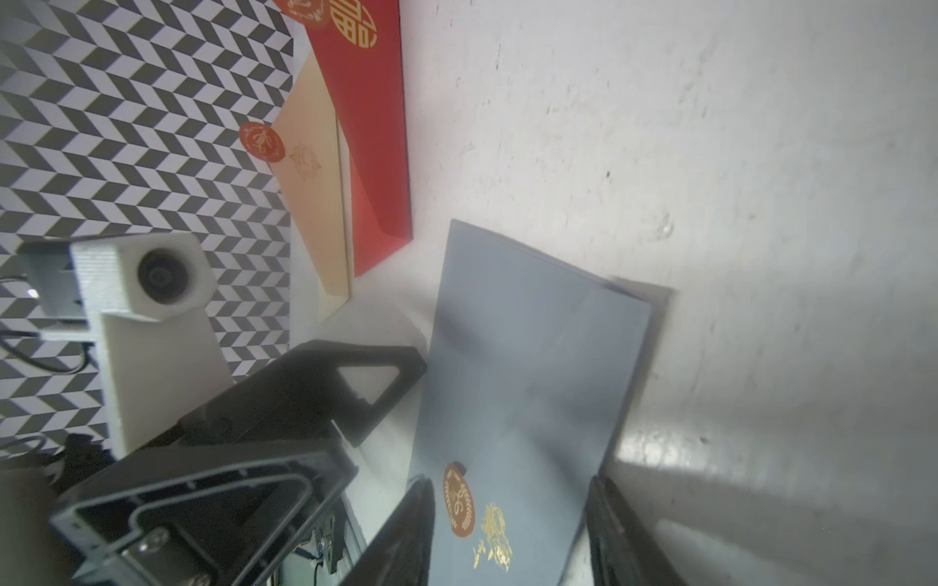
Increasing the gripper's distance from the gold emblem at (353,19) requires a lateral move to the right.
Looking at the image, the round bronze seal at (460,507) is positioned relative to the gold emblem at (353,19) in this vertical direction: down.
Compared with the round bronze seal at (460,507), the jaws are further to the right in the image.
